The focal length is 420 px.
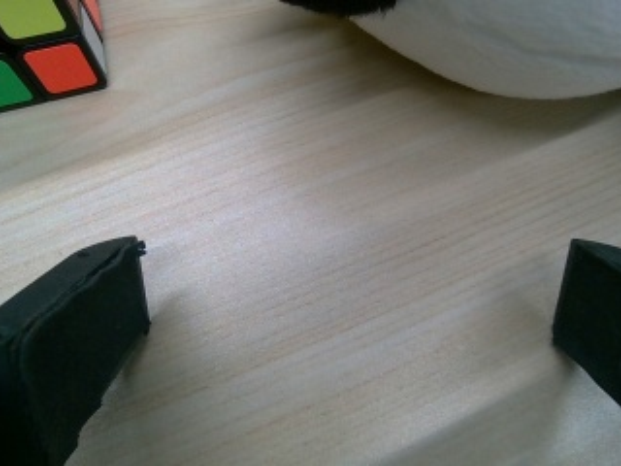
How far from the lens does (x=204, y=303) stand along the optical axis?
99 mm

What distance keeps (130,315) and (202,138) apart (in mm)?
60

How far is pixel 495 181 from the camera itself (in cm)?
11.4

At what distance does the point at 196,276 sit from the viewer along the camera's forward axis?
10.2cm

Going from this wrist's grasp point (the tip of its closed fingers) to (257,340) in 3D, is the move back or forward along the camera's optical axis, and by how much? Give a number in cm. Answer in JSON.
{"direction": "back", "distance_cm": 1.9}

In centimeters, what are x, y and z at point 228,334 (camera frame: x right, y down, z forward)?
(-1.9, 2.3, 9.6)

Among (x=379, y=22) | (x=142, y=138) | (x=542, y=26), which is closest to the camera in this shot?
(x=542, y=26)

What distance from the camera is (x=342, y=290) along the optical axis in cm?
10.0

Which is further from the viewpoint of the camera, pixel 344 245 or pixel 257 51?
pixel 257 51

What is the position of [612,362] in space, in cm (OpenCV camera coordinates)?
(5.2, 2.2, 7.1)

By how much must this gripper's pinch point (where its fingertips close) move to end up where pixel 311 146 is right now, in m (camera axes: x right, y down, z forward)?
(-0.010, -0.032, 0.005)

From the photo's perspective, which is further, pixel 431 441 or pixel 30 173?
pixel 30 173

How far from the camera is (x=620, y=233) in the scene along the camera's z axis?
106mm

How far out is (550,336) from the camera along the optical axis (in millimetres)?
95

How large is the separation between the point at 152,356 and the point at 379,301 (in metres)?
0.053

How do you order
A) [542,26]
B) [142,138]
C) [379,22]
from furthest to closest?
[142,138] → [379,22] → [542,26]

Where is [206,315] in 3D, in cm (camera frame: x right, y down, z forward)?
(-2.4, 1.9, 9.8)

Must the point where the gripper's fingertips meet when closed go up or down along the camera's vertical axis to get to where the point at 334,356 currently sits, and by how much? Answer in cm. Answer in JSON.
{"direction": "down", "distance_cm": 2.0}

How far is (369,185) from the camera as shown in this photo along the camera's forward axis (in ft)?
0.371

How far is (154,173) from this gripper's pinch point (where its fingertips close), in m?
0.058

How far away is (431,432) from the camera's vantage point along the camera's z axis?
8.6 centimetres

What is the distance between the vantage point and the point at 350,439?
86mm

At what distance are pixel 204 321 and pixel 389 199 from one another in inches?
2.19

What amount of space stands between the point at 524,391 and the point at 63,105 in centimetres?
14.5

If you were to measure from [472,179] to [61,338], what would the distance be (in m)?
0.101

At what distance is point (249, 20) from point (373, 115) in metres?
0.058

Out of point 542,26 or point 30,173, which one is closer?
point 542,26
